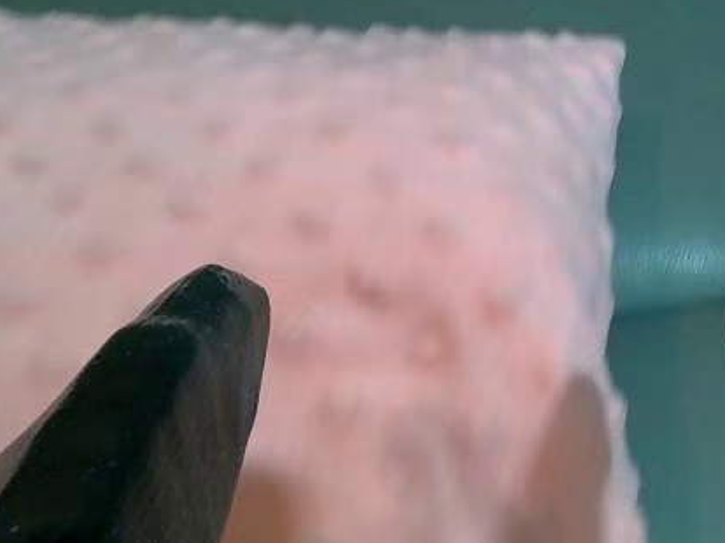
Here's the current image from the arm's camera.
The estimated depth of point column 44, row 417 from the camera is 3.1 in.
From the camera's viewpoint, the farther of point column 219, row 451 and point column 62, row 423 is point column 219, row 451.
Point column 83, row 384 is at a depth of 3.1 in.
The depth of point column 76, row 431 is 2.7 in.
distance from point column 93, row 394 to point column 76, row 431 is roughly 0.2 in
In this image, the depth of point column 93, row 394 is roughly 2.9 in.
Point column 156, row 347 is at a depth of 3.1 in.
